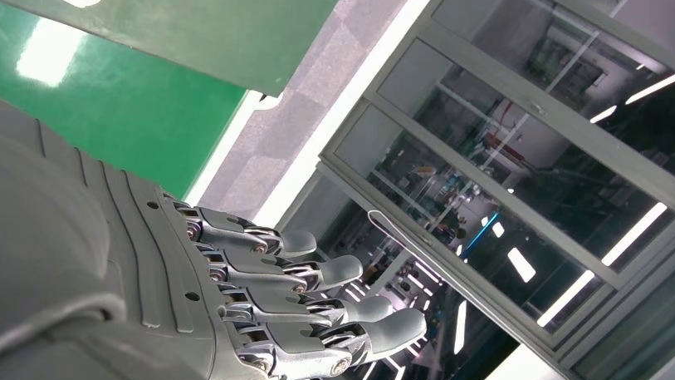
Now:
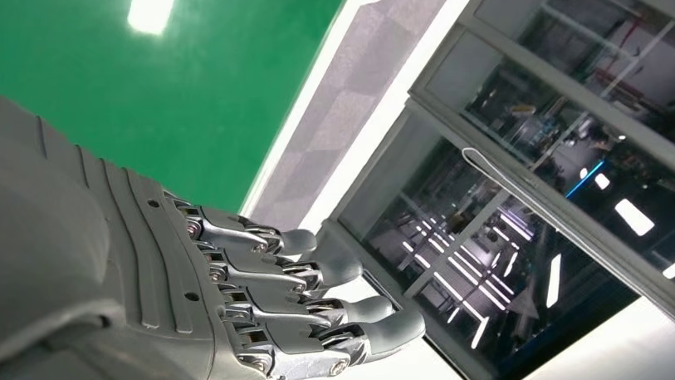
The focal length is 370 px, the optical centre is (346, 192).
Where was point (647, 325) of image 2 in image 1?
[529, 369]
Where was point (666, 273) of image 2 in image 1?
[539, 322]
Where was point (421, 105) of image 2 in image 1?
[330, 168]
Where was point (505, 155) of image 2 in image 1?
[405, 217]
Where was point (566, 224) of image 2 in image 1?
[459, 279]
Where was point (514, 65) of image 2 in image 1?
[413, 136]
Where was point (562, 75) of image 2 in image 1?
[449, 148]
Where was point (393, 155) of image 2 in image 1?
[306, 214]
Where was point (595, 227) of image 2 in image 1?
[482, 282]
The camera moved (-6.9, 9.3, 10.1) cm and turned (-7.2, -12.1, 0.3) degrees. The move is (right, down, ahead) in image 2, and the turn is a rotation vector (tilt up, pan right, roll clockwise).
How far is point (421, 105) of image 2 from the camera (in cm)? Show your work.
In image 1: (330, 168)
Lens distortion: small
Corrected for the turn = (330, 168) rotated by (7.2, 12.1, -0.3) degrees = (409, 120)
Disparity in y = 120 - 105 = 15 px
Pixels from centre = 120 - 192 = -72 px
Depth = (focal length * move down - pixels from centre * move ahead) / disparity = (370 * 9.3 - (-72) * 10.1) / 15 = (3441 - (-727.2)) / 15 = 4168.2 / 15 = 277.9 cm
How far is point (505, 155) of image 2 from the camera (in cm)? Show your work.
In image 1: (405, 217)
Lens distortion: small
Corrected for the turn = (405, 217) rotated by (7.2, 12.1, -0.3) degrees = (489, 170)
Disparity in x = 489 - 505 = -16 px
Pixels from centre = 489 - 346 = 143 px
Depth = (focal length * move right - pixels from centre * move ahead) / disparity = (370 * (-6.9) - 143 * 10.1) / (-16) = (-2553 - 1444.3) / (-16) = -3997.3 / (-16) = 249.8 cm
